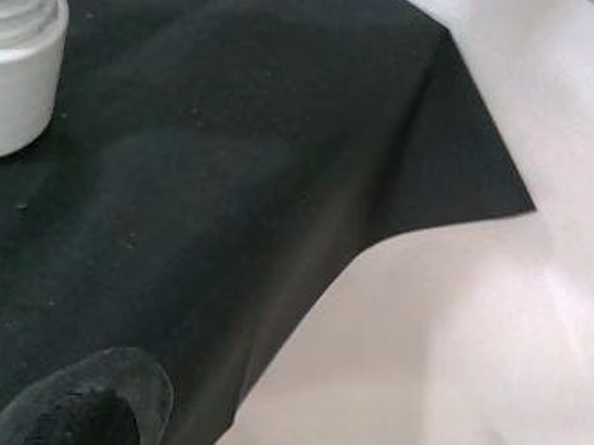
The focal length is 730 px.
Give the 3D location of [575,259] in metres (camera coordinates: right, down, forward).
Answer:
(0.172, 0.023, 0.433)

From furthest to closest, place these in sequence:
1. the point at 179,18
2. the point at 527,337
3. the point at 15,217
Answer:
the point at 527,337 → the point at 179,18 → the point at 15,217

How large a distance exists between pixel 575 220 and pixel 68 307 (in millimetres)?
316

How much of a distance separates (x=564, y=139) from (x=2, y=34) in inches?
11.94

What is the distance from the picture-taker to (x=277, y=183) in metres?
0.275

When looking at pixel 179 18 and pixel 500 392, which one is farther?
pixel 500 392

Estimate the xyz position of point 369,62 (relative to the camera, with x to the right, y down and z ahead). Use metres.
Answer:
(0.036, -0.076, 0.354)

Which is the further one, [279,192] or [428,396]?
[428,396]

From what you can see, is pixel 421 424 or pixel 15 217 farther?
pixel 421 424

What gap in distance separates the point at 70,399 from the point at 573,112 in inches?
14.21

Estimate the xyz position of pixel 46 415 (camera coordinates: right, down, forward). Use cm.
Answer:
(-2.6, 2.1, 7.6)

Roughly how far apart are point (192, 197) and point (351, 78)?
12.4cm

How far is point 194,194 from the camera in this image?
9.82 inches

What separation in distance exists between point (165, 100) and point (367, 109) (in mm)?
104

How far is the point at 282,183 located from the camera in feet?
0.912

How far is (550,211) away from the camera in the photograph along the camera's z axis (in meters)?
0.422

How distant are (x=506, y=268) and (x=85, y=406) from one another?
412mm

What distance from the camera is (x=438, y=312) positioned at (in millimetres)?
504

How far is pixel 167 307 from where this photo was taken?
22.0 centimetres

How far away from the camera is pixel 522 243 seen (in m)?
0.443

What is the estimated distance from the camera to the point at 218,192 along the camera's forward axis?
0.256 meters

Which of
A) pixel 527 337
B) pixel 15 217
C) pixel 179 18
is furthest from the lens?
pixel 527 337

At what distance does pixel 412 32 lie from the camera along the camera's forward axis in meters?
0.385
